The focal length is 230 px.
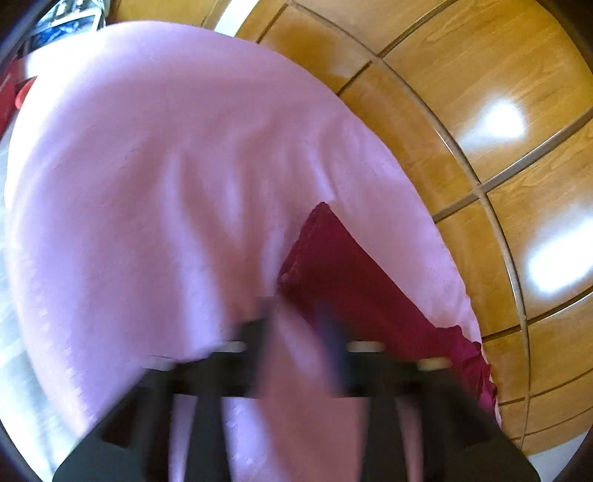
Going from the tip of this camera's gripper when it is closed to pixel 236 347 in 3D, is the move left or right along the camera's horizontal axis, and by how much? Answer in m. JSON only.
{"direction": "left", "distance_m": 0.022}

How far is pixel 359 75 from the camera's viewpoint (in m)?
0.406

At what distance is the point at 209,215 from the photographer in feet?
0.442

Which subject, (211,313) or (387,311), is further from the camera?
(387,311)

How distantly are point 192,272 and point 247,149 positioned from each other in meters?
0.115

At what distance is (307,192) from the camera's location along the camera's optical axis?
0.200m

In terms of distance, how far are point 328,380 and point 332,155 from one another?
23.4cm

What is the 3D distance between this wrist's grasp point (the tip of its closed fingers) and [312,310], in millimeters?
26

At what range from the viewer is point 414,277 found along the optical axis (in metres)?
0.259

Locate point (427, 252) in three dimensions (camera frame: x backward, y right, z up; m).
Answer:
(-0.313, 0.204, -0.011)

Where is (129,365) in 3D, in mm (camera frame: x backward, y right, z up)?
(-76, -79, -57)

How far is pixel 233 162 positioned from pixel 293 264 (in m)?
0.090

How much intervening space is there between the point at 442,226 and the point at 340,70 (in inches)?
17.41

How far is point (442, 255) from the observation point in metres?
0.356

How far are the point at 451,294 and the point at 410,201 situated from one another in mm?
180

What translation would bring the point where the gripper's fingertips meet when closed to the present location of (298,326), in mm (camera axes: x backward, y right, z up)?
(-12, 2, -18)

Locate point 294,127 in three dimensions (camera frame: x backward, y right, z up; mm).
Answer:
(-234, -2, 134)

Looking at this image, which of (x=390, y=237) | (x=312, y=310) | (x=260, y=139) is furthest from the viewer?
(x=390, y=237)

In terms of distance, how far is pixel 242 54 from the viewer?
0.262m

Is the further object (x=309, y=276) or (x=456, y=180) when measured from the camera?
(x=456, y=180)

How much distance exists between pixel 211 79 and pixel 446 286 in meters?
0.452

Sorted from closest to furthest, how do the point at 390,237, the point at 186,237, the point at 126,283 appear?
the point at 126,283 → the point at 186,237 → the point at 390,237

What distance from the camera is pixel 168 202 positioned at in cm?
12.1

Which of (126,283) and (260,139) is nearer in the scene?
(126,283)

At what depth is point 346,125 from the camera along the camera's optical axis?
32.8 cm

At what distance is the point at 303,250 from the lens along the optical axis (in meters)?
0.169

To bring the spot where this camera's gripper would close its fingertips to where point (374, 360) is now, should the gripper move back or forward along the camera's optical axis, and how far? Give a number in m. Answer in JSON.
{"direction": "back", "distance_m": 0.059}
